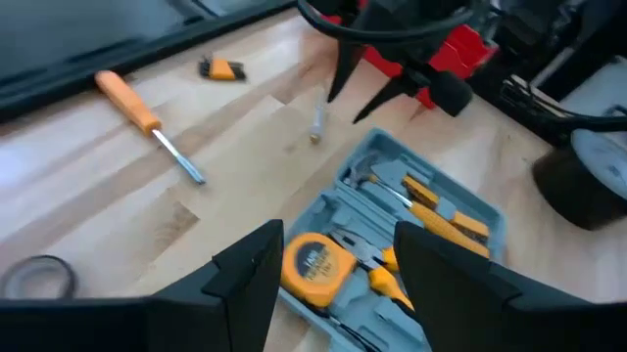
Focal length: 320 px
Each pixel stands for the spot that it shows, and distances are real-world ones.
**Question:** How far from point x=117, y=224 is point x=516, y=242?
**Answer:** 0.457 m

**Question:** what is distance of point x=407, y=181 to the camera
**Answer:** 0.384 m

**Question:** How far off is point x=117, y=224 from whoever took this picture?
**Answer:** 0.274 m

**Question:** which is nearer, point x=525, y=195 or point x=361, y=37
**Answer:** point x=361, y=37

